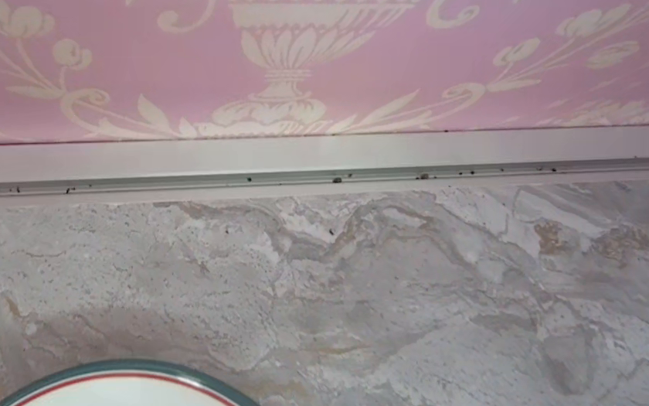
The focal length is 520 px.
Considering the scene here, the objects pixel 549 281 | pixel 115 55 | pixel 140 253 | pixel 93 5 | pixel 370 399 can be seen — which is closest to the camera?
pixel 93 5

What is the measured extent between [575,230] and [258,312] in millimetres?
196

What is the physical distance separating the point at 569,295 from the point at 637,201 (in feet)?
0.26

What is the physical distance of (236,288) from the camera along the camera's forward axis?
27.1 centimetres

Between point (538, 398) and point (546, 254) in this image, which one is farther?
point (546, 254)

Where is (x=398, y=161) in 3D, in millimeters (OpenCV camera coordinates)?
(38, -24, 335)

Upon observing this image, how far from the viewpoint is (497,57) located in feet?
0.96

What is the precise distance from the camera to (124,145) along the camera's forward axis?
28.5 centimetres

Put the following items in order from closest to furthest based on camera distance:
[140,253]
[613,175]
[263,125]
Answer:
[140,253] → [263,125] → [613,175]

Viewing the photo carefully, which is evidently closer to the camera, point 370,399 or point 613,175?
point 370,399

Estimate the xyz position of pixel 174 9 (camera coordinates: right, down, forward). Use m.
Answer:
(-0.061, -0.073, 0.200)

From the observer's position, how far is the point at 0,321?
221 millimetres

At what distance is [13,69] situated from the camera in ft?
0.69

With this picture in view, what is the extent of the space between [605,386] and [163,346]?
23.5 centimetres

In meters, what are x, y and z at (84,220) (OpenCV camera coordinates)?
(-0.125, 0.009, 0.251)

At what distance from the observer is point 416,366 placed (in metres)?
0.29

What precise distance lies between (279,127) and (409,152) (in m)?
0.08

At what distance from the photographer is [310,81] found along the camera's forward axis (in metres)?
0.28

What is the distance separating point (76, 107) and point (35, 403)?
13.7 cm

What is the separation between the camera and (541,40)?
0.29 m

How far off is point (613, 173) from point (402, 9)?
0.687 ft

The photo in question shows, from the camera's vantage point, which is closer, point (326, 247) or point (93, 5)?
point (93, 5)

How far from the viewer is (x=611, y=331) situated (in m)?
0.34
